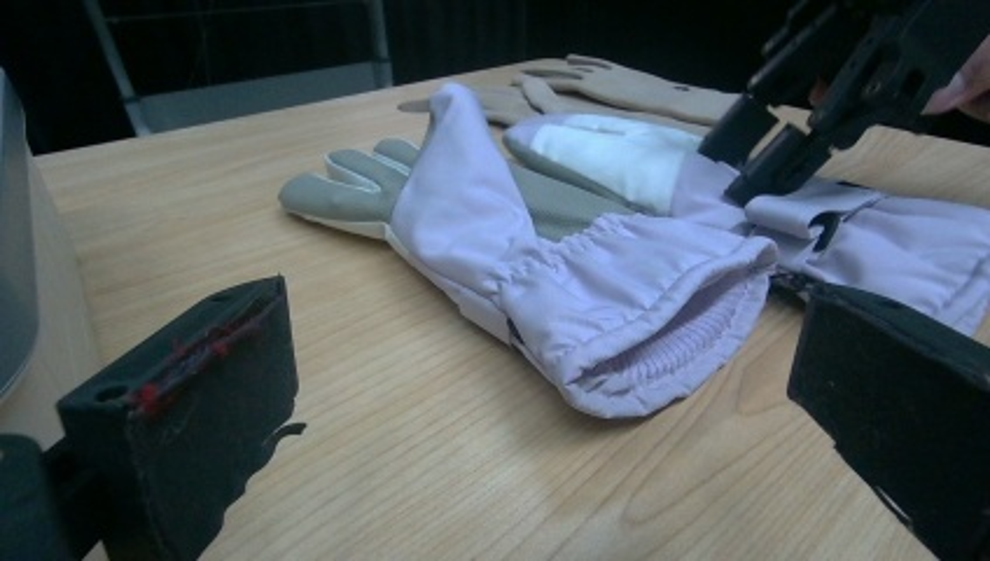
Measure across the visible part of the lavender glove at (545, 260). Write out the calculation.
Physical span ~ 15.3 cm
Opposite edges: (404, 188), (731, 355)
Apparent span = sqrt((731 - 404)**2 + (355 - 188)**2) = 367 px
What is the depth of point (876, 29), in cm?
20.1
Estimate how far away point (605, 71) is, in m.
0.524
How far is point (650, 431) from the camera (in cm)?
16.2
